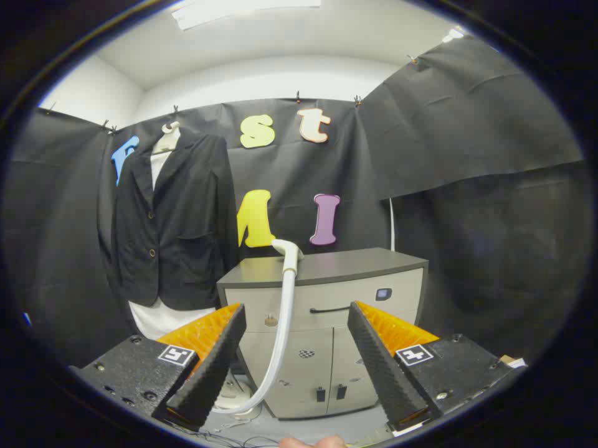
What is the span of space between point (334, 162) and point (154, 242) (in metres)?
0.955

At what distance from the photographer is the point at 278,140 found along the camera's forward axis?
1034 millimetres

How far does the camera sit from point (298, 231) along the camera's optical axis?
104.6 centimetres

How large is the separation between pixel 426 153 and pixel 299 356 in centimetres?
90.5

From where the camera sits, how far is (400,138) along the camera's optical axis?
2.553ft

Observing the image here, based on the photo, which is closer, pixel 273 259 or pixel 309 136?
pixel 273 259

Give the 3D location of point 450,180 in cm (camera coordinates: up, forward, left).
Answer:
(18.3, 55.4, -52.9)

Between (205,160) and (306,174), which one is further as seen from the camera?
(306,174)

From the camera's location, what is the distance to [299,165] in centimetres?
102.7

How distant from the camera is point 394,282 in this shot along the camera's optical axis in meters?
0.454

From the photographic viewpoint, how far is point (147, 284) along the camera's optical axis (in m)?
0.438

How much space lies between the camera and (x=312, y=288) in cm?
43.6

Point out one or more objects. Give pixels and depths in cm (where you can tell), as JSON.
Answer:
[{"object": "black buttoned jacket", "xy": [173, 224], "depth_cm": 48.6}, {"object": "floor", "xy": [286, 429]}, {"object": "white hanger", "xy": [169, 132]}, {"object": "black cloth wall", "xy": [456, 137], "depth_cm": 47.4}, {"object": "dark curved handle", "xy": [329, 308], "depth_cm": 43.8}, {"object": "small square black-and-white marker", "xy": [175, 354], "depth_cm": 5.7}]

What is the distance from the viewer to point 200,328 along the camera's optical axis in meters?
0.095

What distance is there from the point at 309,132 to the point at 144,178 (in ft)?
2.889

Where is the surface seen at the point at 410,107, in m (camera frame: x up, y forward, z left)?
(0.591, 0.652, -0.482)

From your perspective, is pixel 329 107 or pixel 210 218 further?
pixel 329 107

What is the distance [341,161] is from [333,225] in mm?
411
